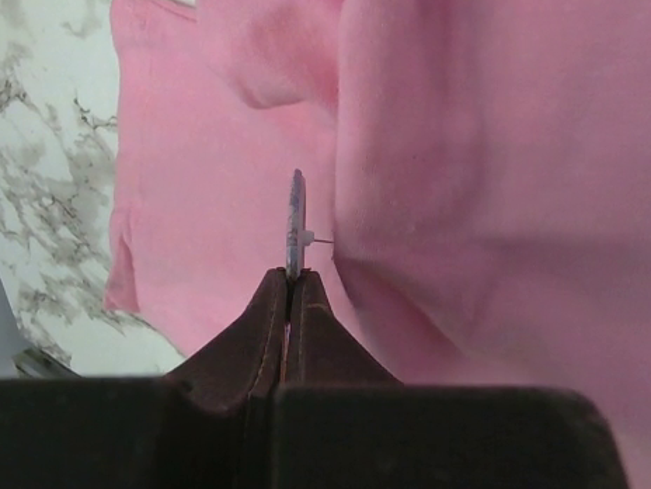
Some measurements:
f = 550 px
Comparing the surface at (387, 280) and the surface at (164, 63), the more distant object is the surface at (164, 63).
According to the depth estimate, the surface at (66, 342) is 43.5 cm from the camera.
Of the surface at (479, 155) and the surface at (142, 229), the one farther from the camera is the surface at (142, 229).
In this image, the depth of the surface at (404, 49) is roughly 13.0 cm.
